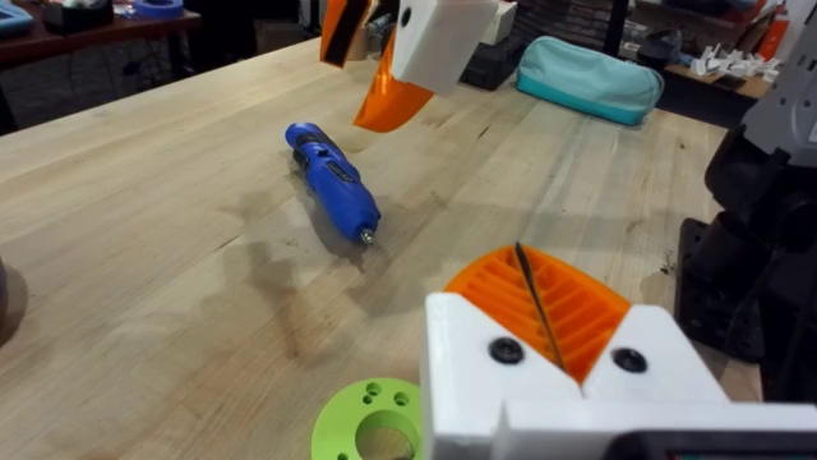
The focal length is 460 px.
### So how long's the teal pouch?
9.3 in

### Do you know how wide the teal pouch is?
4.0 in

### which of the lime-green disc and the teal pouch does the camera see from farther away
The teal pouch

### Measure the teal pouch @ x=589, y=77 to the lime-green disc @ x=364, y=422, straight line.
27.7 in

